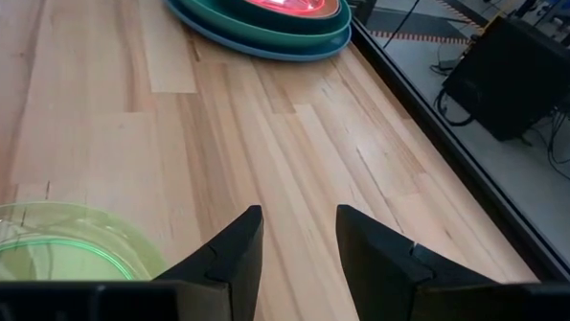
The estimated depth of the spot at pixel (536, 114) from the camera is 185.1 centimetres.
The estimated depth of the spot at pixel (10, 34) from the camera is 27.4 centimetres.
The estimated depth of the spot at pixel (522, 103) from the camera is 187.4 centimetres.
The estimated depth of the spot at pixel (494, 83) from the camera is 194.0 centimetres.
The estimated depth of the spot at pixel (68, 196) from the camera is 19.8 centimetres.
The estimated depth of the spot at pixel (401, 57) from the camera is 241.9 centimetres.
